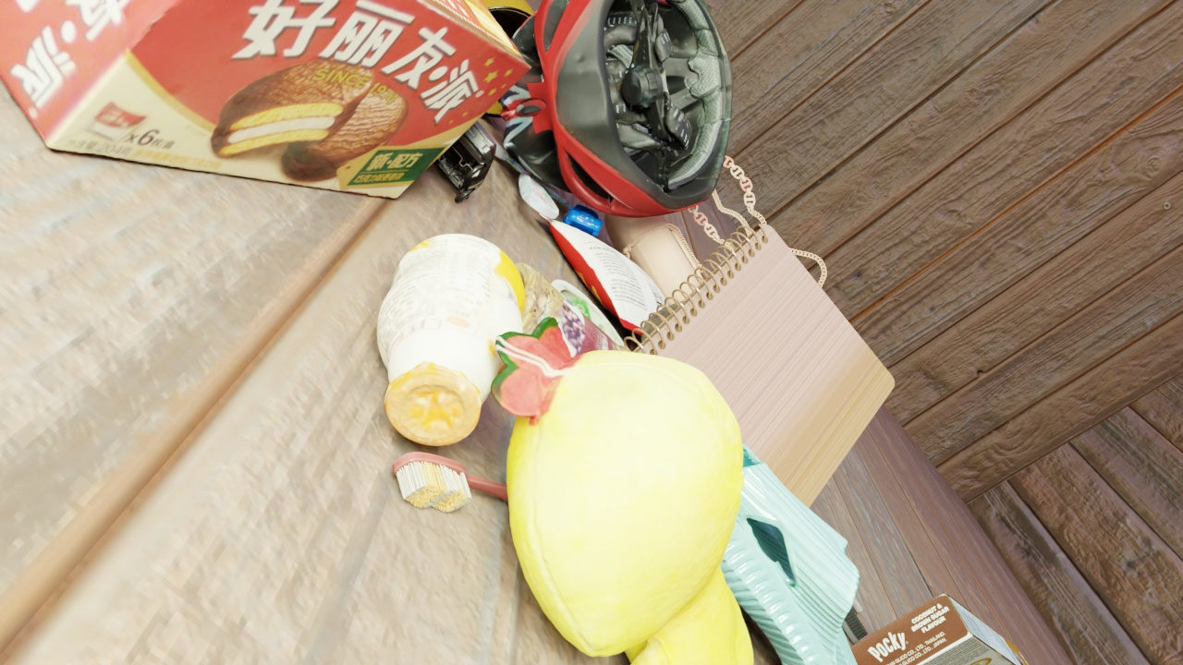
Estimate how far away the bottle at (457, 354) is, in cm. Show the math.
Endpoints: (489, 241), (398, 432)
Physical size ~ 9.1 cm
Size in pixels = sqrt((489 - 398)**2 + (432 - 241)**2) = 212 px
Focal length ~ 850 px
Depth = focal length * physical size / size in pixels = 850 * 9.1 / 212 = 36.5 cm
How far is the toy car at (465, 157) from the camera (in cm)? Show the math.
Endpoints: (448, 181), (492, 138)
Physical size ~ 4.1 cm
Size in pixels = sqrt((492 - 448)**2 + (181 - 138)**2) = 62 px
Depth = focal length * physical size / size in pixels = 850 * 4.1 / 62 = 56.2 cm
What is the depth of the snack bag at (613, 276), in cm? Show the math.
Endpoints: (551, 220), (646, 319)
Physical size ~ 11.9 cm
Size in pixels = sqrt((646 - 551)**2 + (319 - 220)**2) = 137 px
Depth = focal length * physical size / size in pixels = 850 * 11.9 / 137 = 73.8 cm
